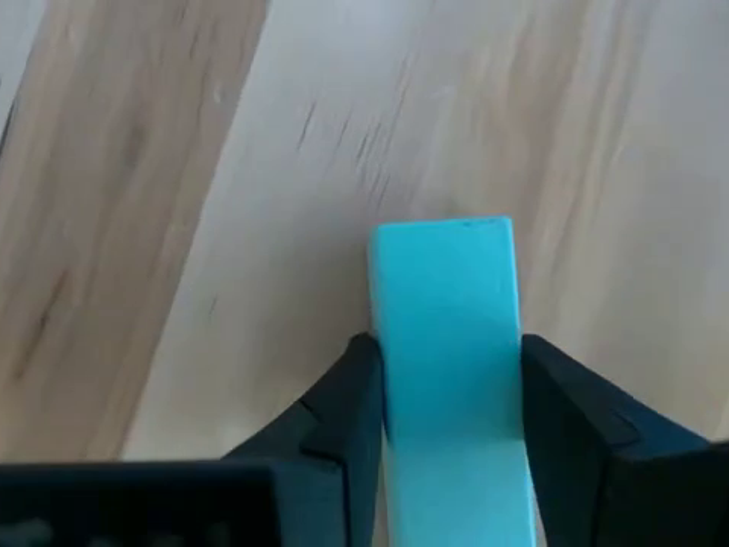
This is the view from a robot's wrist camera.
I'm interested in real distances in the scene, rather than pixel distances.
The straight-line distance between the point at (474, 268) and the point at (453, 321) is 1.1cm.
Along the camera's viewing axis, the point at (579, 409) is 6.8cm out.
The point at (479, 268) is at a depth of 9.1cm.
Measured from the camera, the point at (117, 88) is 10.1cm away.
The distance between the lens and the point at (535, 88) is 10.3cm.
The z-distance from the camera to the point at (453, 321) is 9.1cm.
